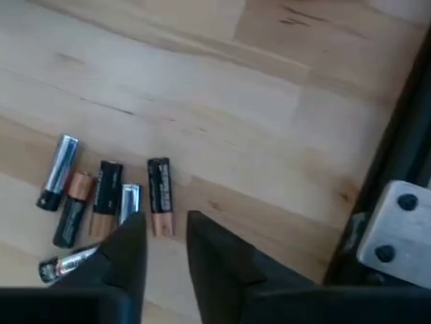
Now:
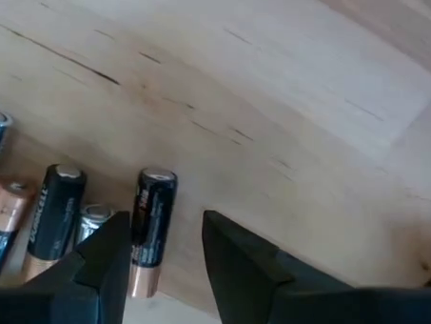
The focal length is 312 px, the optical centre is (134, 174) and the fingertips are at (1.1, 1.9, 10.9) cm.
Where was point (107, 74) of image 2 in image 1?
[128, 111]
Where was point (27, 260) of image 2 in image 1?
[92, 216]
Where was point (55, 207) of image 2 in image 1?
[107, 179]
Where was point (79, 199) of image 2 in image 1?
[120, 175]
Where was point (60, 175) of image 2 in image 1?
[109, 162]
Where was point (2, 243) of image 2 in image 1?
[79, 207]
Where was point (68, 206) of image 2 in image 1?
[114, 178]
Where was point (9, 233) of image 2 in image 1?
[82, 201]
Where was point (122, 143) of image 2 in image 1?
[140, 145]
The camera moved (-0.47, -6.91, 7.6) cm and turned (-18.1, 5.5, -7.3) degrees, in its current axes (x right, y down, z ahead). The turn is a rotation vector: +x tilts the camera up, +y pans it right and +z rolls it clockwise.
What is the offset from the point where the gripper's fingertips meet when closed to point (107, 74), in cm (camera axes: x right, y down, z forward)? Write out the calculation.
Match in image 1: (128, 111)
Lens distortion: small
Corrected for the turn = (128, 111) rotated by (18.1, -5.5, 7.3) degrees = (111, -6)
Shift in y = -6 - 74 = -80 px
Pixels from centre = -6 - 174 = -180 px
Depth = (focal length * move down - pixels from centre * move ahead) / shift = (312 * (-6.91) - (-180) * 7.6) / (-80) = (-2155.92 - (-1368)) / (-80) = -787.92 / (-80) = 9.8 cm
Right of the camera = (x - centre x) * depth / focal length = (107 - 134) * 9.8 / 312 = -0.8 cm
Down from the camera = (y - centre y) * depth / focal length = (74 - 174) * 9.8 / 312 = -3.1 cm
Offset = (right, down, depth) - fingertips = (-0.8, -3.1, 9.8) - (1.1, 1.9, 10.9) = (-1.9, -5.0, -1.1) cm
Between the fingers? no
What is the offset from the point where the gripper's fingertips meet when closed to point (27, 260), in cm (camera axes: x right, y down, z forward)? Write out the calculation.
Match in image 1: (92, 216)
Lens distortion: small
Corrected for the turn = (92, 216) rotated by (18.1, -5.5, 7.3) degrees = (61, 109)
Shift in y = 109 - 260 = -151 px
Pixels from centre = 109 - 174 = -65 px
Depth = (focal length * move down - pixels from centre * move ahead) / shift = (312 * (-6.91) - (-65) * 7.6) / (-151) = (-2155.92 - (-494)) / (-151) = -1661.92 / (-151) = 11.0 cm
Right of the camera = (x - centre x) * depth / focal length = (27 - 134) * 11.0 / 312 = -3.8 cm
Down from the camera = (y - centre y) * depth / focal length = (260 - 174) * 11.0 / 312 = 3.0 cm
Offset = (right, down, depth) - fingertips = (-3.8, 3.0, 11.0) - (1.1, 1.9, 10.9) = (-4.9, 1.1, 0.1) cm
Between the fingers? maybe
